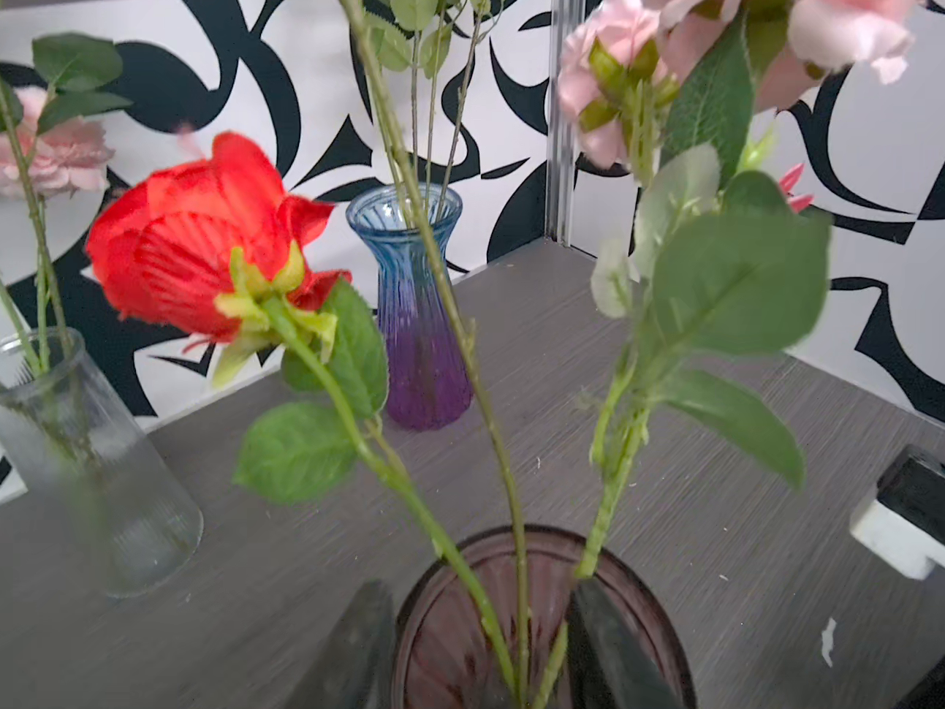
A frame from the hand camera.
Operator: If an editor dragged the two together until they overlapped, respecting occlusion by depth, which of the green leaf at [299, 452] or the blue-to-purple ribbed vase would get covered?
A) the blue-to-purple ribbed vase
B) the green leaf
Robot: A)
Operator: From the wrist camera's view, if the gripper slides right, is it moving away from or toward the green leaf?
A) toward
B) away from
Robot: B)
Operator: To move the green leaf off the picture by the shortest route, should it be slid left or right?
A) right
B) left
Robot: B)
